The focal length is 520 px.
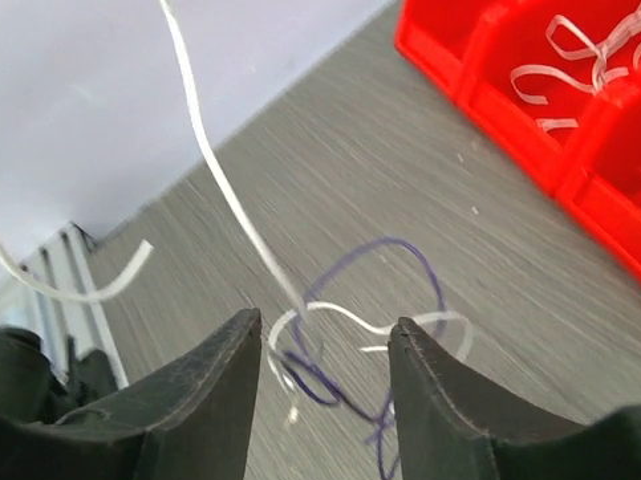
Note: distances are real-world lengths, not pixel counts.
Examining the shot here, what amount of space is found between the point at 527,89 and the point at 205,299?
0.989 feet

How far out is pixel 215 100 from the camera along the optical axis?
2.015 feet

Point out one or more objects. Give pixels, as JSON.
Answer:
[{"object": "white strand", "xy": [191, 108]}]

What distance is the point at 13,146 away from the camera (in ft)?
1.764

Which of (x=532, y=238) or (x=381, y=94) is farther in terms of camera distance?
(x=381, y=94)

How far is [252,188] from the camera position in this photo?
49.3cm

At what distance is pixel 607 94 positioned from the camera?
0.880 ft

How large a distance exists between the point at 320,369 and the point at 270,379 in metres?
0.039

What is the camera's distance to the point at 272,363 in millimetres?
364

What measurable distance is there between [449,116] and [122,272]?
13.19 inches

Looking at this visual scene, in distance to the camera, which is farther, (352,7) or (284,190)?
(352,7)

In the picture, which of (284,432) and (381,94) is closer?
(284,432)

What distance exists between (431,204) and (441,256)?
0.048 m

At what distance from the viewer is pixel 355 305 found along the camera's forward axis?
0.363 m

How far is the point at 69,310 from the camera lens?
50.9cm

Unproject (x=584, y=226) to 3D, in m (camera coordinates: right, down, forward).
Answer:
(0.148, -0.008, 0.287)

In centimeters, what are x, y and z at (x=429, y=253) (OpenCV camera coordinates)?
(7.6, 1.0, 36.0)

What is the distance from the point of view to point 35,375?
0.308 meters
